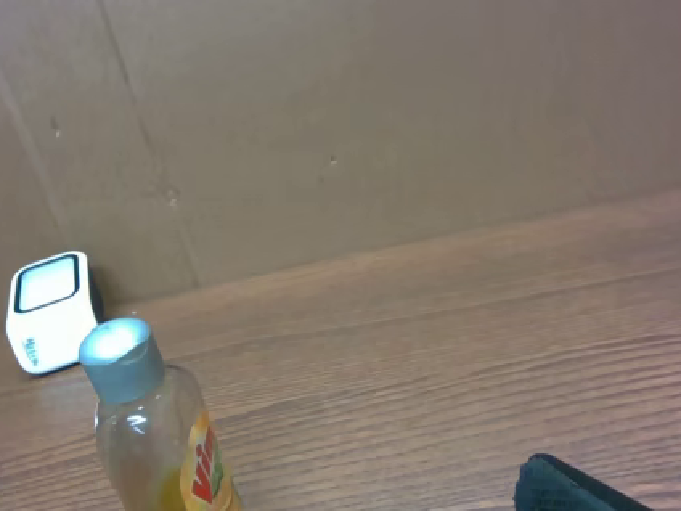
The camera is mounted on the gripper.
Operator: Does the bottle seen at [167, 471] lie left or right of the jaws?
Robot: left
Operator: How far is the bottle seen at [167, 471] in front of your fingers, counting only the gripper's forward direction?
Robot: 3.8 inches
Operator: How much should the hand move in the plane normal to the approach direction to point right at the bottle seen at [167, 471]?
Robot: 1.7 inches to the left / 3.6 inches down
